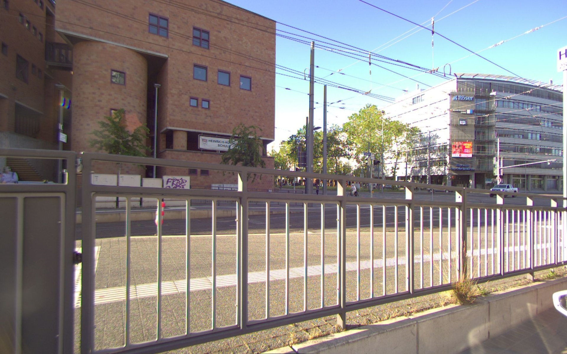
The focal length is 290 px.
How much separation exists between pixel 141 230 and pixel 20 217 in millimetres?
4041

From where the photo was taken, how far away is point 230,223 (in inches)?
368

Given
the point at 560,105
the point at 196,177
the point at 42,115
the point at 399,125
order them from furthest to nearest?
the point at 399,125 > the point at 42,115 > the point at 196,177 > the point at 560,105

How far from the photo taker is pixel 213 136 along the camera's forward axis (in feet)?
101

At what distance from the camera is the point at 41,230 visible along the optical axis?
757 cm

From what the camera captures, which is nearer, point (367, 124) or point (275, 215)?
point (275, 215)

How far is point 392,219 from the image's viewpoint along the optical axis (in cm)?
1116

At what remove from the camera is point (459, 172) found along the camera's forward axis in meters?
72.5

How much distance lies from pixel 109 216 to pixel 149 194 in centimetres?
324

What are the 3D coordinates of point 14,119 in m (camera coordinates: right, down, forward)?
(-27.01, -5.74, 28.91)

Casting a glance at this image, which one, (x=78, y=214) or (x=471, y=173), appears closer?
(x=78, y=214)

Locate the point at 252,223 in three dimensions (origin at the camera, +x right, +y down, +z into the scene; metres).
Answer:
(-1.10, 1.40, 9.63)

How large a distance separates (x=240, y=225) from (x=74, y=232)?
4.32 metres

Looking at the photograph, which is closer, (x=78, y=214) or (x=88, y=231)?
(x=88, y=231)

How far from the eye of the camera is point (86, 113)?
24839mm

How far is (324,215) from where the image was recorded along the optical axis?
467 inches

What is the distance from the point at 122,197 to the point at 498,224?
42.5 feet

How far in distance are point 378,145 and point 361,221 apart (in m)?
56.9

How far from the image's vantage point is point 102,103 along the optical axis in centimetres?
2505

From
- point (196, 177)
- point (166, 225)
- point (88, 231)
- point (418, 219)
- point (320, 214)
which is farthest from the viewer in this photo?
point (196, 177)

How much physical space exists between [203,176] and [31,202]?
62.1 ft

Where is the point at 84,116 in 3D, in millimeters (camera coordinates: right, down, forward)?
(-17188, -5165, 24803)

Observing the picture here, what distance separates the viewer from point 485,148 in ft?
222
